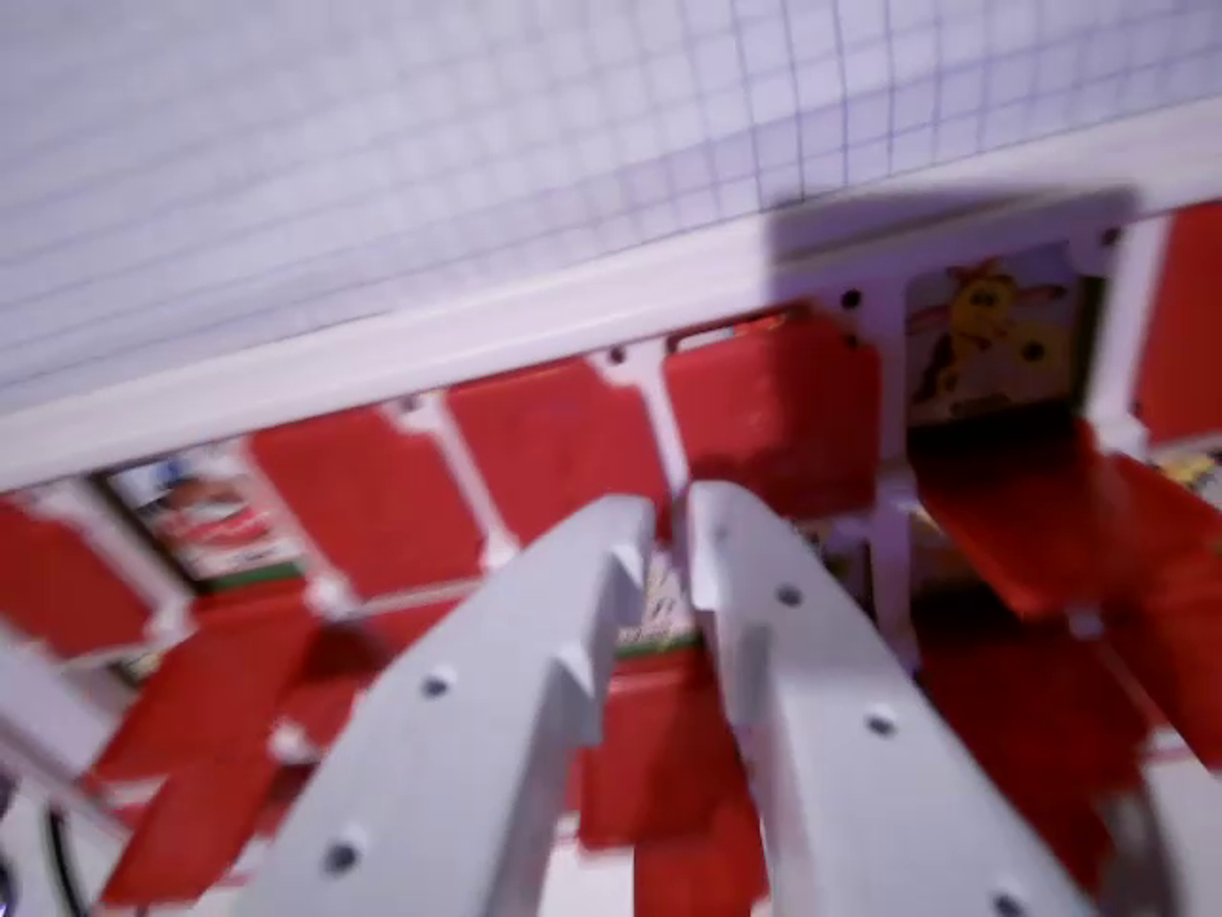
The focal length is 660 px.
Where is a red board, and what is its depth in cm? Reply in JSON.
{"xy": [778, 402], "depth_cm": 9.1}
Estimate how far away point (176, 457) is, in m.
0.106
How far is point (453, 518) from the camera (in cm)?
10.4
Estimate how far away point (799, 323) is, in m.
0.085
